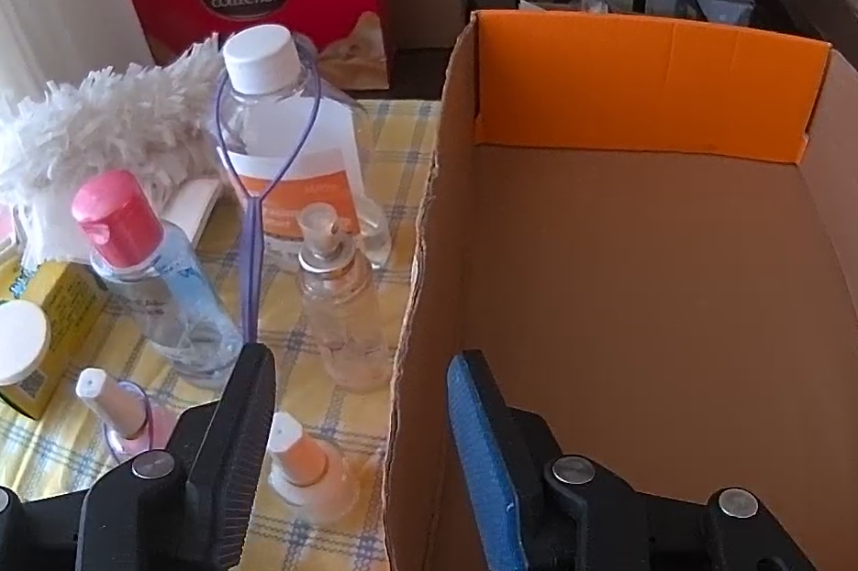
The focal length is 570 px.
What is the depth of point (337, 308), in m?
0.209
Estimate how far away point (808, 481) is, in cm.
17.7
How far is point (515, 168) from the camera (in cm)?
34.0
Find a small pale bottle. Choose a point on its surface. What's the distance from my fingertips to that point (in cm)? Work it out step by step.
Where the fingertips would meet: pixel (362, 370), depth ≈ 12.9 cm
Small pale bottle: pixel (339, 290), depth ≈ 20.4 cm
Ahead = object depth − fingertip depth = 20.4 − 12.9 = 7.5 cm
Right of the fingertips ≈ -0.8 cm
Down from the fingertips ≈ -0.9 cm
Straight-line distance = √(ahead² + right² + down²) = √(7.5² + (-0.8)² + (-0.9)²) = 7.6 cm
